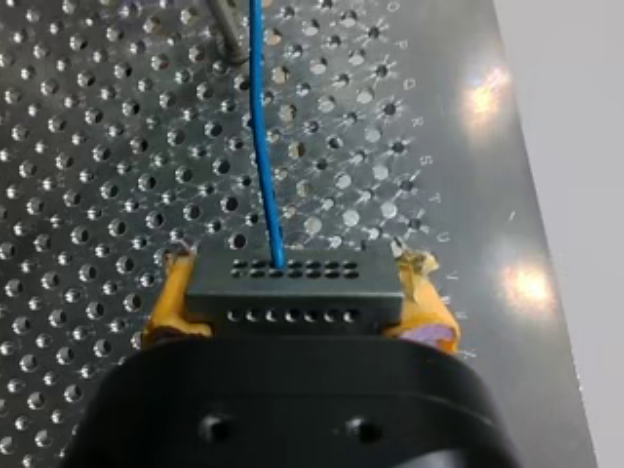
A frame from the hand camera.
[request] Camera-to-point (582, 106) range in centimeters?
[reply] 30.2 cm
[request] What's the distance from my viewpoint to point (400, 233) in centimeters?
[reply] 29.8 cm
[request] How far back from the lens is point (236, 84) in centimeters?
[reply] 30.4 cm
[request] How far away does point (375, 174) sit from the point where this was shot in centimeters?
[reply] 30.0 cm
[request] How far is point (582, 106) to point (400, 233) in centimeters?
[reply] 11.2 cm
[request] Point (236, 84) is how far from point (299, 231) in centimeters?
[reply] 8.3 cm
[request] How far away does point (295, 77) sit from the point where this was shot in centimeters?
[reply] 30.2 cm
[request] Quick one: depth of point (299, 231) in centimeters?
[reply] 30.0 cm
